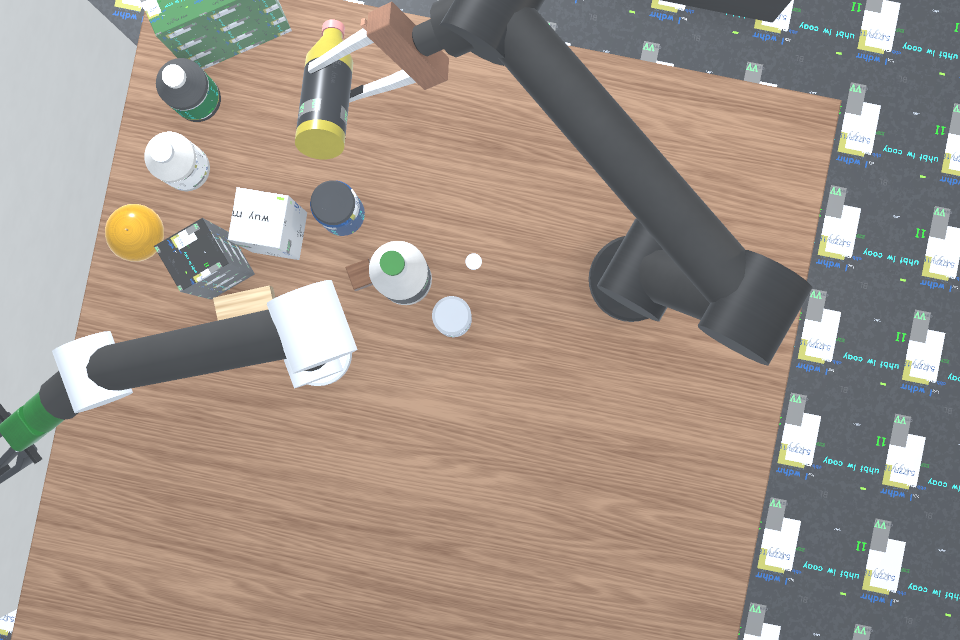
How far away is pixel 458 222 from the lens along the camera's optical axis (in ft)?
6.199

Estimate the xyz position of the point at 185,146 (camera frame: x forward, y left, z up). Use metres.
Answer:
(1.776, 0.403, 0.238)

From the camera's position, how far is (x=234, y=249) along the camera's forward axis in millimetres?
1820

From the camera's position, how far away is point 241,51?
1.890m

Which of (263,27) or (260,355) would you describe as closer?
(260,355)

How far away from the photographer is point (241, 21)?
176.4cm

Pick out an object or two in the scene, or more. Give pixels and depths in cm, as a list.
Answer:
- box (267, 223): 169.9 cm

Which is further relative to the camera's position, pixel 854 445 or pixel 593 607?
pixel 854 445

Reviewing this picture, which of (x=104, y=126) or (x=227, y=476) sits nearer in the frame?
(x=227, y=476)

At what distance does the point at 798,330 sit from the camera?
265.0 cm

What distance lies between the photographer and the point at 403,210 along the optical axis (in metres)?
1.890

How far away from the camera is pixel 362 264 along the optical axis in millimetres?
1852

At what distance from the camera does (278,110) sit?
6.217 ft

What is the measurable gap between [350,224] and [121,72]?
0.991 m

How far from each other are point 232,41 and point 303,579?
0.774m

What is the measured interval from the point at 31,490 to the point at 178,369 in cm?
126.7

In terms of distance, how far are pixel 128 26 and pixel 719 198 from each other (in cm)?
139.3

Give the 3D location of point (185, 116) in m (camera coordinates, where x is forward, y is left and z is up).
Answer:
(1.857, 0.422, 0.291)
